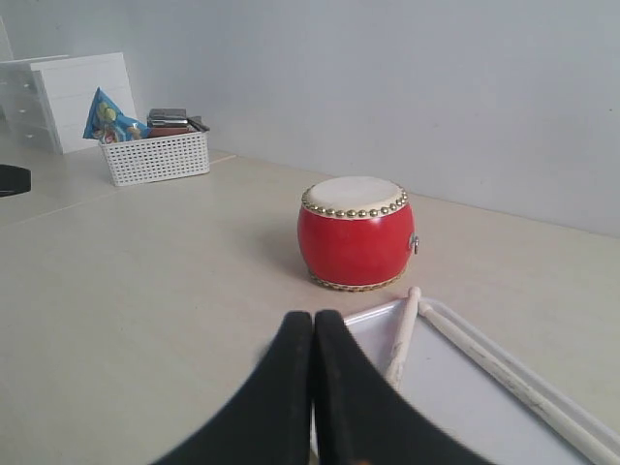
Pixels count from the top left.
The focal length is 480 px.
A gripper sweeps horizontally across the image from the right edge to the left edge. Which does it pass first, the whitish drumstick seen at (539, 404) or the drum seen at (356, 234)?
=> The whitish drumstick
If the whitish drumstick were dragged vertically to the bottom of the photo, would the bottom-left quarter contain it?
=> No
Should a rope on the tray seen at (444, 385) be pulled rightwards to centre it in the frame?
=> No
